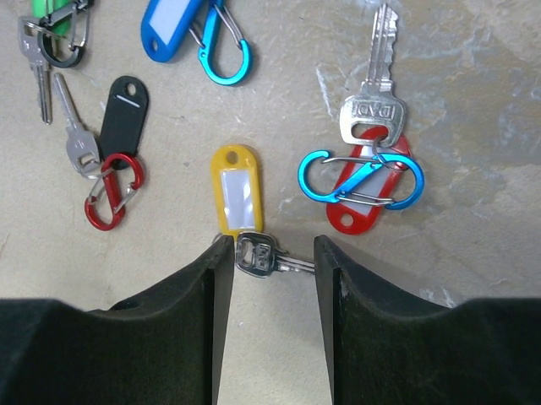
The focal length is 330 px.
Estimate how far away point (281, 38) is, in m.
0.138
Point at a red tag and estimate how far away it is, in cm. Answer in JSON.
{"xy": [355, 221], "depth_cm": 14.6}
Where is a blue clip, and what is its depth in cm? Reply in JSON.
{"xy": [359, 179], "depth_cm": 13.6}
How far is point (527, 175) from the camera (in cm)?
12.4
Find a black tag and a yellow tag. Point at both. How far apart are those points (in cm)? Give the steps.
Black tag: pixel (123, 114), depth ≈ 16.6 cm
Yellow tag: pixel (235, 198), depth ≈ 15.9 cm
Difference in the image plane ≈ 7.2 cm
Depth difference = 16.6 - 15.9 = 0.7 cm
Straight-line distance = √(difference in the image plane² + depth difference²) = √(7.2² + 0.7²) = 7.2 cm
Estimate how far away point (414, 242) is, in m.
0.143
